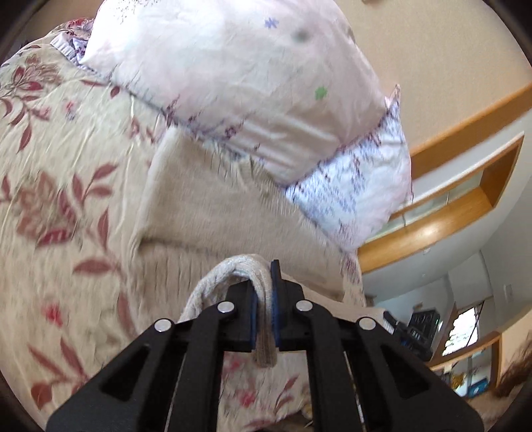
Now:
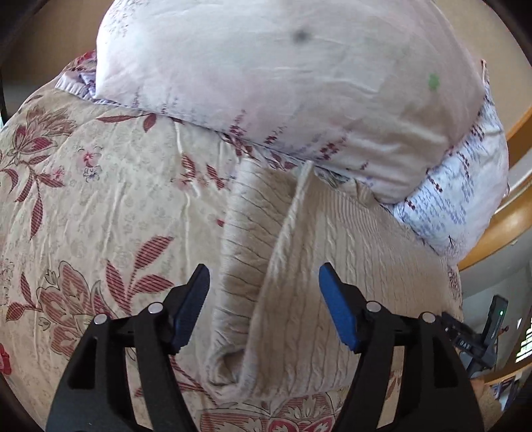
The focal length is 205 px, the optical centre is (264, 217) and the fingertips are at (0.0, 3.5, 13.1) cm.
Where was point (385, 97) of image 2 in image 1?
[275, 99]
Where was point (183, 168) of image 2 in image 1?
[132, 126]
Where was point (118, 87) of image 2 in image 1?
[101, 60]
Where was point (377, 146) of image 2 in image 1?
[267, 133]
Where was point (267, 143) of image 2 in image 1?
[189, 121]
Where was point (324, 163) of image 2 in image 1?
[227, 141]
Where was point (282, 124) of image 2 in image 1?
[201, 109]
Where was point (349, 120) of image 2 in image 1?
[246, 111]
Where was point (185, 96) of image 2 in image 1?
[145, 79]
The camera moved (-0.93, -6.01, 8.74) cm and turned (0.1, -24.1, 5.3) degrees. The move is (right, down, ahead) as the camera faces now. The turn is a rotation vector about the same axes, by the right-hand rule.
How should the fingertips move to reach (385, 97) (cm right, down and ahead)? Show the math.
In image 1: (275, 99)
Lens distortion: too large to triangulate
Depth by eye ≈ 14.3 cm
Right of the camera ≈ 11.3 cm
Down from the camera ≈ -11.2 cm
Offset = (right, down, depth) − fingertips = (11.3, -11.2, 14.3) − (0.0, 3.5, 13.1) = (11.3, -14.7, 1.2) cm
Between the fingers? no
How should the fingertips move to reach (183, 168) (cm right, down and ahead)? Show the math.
In image 1: (132, 126)
Lens distortion: too large to triangulate
Depth by eye ≈ 17.0 cm
Right of the camera ≈ -7.3 cm
Down from the camera ≈ -4.4 cm
Offset = (right, down, depth) − fingertips = (-7.3, -4.4, 17.0) − (0.0, 3.5, 13.1) = (-7.3, -7.9, 3.9) cm
Between the fingers? no
